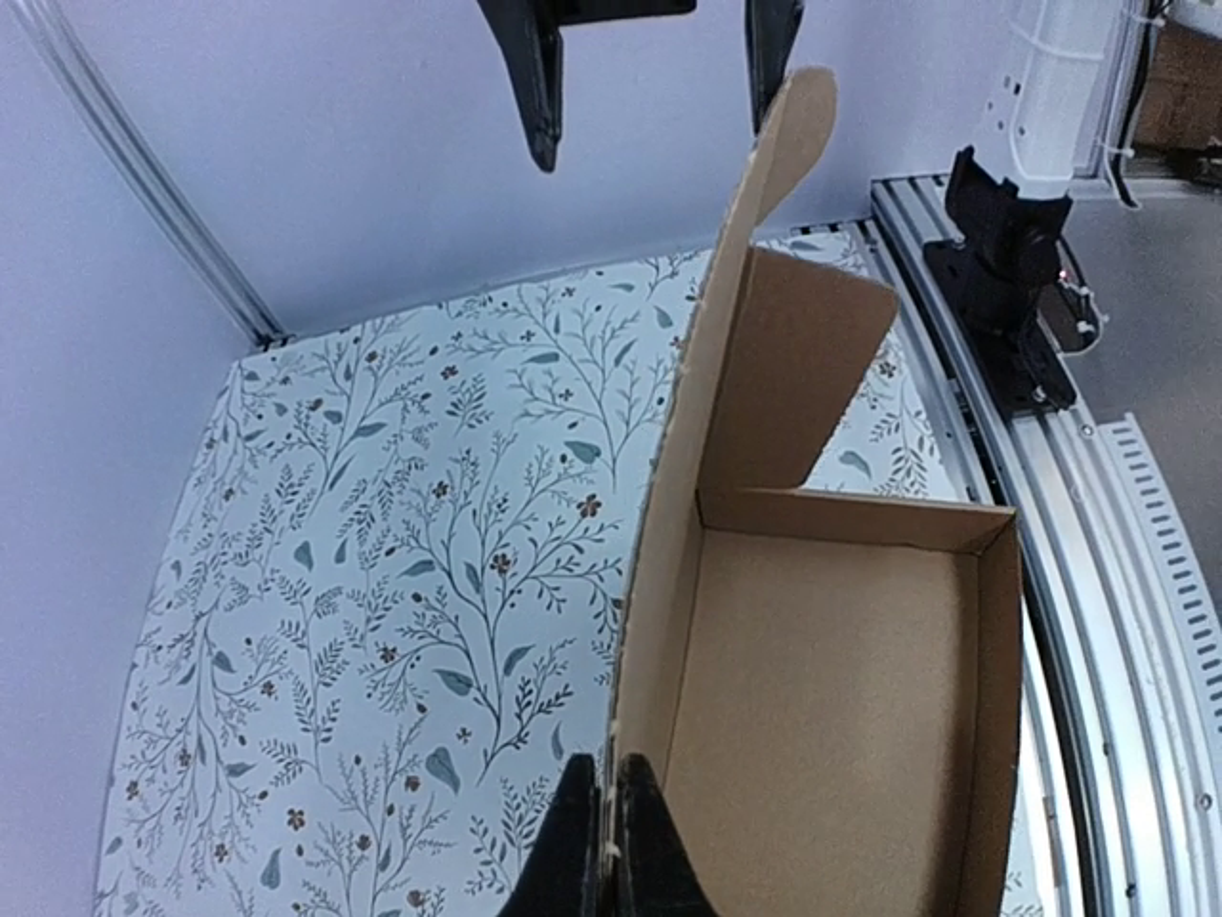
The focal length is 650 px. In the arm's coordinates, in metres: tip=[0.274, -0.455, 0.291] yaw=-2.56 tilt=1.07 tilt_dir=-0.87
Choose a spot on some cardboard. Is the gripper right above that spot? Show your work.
Cardboard: at (821, 669)
Spot straight below the gripper: (724, 834)
Error right in the picture ≈ 0.061 m
Error up in the picture ≈ 0.086 m
Picture right, in the arm's axes = (cos(yaw), sin(yaw)) = (cos(-2.56), sin(-2.56)) = (-0.836, -0.549)
Picture up, in the arm's axes = (-sin(yaw), cos(yaw)) = (0.549, -0.836)
Move = error right × picture right + error up × picture up = 0.061 × (-0.836, -0.549) + 0.086 × (0.549, -0.836) = (-0.004, -0.105) m
Goal = tip + move = (0.274, -0.455) + (-0.004, -0.105) = (0.270, -0.560) m
Length of the move = √((-0.004)² + (-0.105)²) = 0.105 m
Lined up (within 0.02 m)? 0.105 ≥ 0.02, so no
